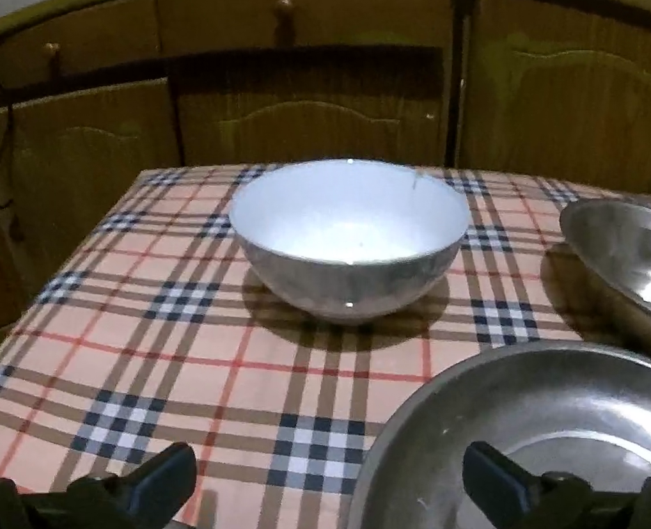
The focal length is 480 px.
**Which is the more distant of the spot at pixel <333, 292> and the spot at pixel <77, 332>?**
spot at pixel <77, 332>

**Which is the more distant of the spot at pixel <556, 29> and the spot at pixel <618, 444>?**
spot at pixel <556, 29>

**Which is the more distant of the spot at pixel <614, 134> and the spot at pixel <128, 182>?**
spot at pixel <128, 182>

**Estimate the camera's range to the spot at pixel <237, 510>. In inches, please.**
7.0

